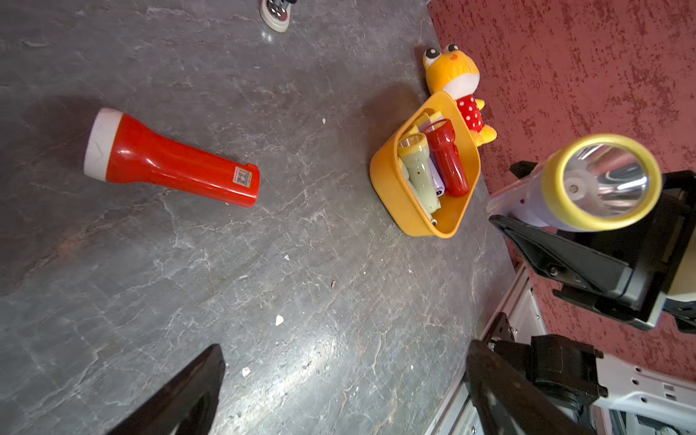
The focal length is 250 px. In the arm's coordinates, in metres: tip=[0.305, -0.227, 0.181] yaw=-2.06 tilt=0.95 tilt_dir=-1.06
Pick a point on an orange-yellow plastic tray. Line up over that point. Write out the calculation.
Orange-yellow plastic tray: at (392, 199)
Going straight down, the gripper lands at: (235, 320)
Offset right in the image ~ 0.186 m
Offset up in the image ~ 0.140 m
Image right, in the arm's axes = (cos(yaw), sin(yaw)) = (cos(-2.06), sin(-2.06)) = (-0.470, -0.883)
Image up, in the arm's axes = (-sin(yaw), cos(yaw)) = (0.883, -0.470)
Move = offset right * image right + offset up * image up = 0.186 * (-0.470, -0.883) + 0.140 * (0.883, -0.470) = (0.036, -0.230) m
New position = tip + move = (0.305, -0.227) + (0.036, -0.230) = (0.341, -0.457) m
Length of the move = sqrt(0.036**2 + (-0.230)**2) = 0.233 m
Lined up before moving (within 0.02 m)? 0.233 >= 0.02, so no
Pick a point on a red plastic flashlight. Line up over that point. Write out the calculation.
Red plastic flashlight: at (169, 166)
Going straight down, the gripper lands at: (235, 320)
Offset right in the image ~ -0.069 m
Offset up in the image ~ 0.109 m
Image right, in the arm's axes = (cos(yaw), sin(yaw)) = (cos(-2.06), sin(-2.06)) = (-0.470, -0.883)
Image up, in the arm's axes = (-sin(yaw), cos(yaw)) = (0.883, -0.470)
Move = offset right * image right + offset up * image up = -0.069 * (-0.470, -0.883) + 0.109 * (0.883, -0.470) = (0.129, 0.010) m
New position = tip + move = (0.305, -0.227) + (0.129, 0.010) = (0.434, -0.217) m
Length of the move = sqrt(0.129**2 + 0.010**2) = 0.129 m
Lined up before moving (within 0.02 m)? 0.129 >= 0.02, so no
